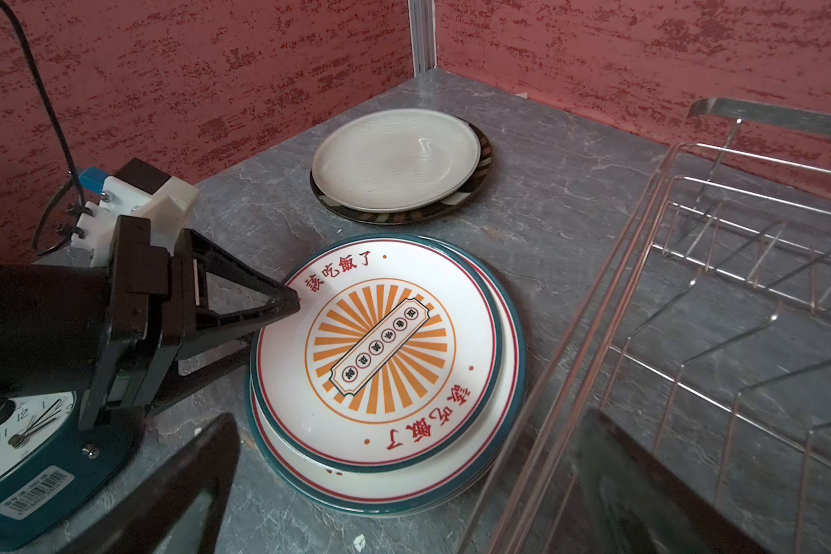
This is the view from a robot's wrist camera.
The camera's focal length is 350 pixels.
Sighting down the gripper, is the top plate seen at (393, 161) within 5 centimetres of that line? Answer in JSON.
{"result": true}

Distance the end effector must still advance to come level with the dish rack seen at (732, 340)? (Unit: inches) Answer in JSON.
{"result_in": 5.2}

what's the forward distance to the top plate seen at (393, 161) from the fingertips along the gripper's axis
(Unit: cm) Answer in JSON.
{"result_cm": 37.4}

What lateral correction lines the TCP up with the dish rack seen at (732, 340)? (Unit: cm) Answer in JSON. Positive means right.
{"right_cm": 24.6}

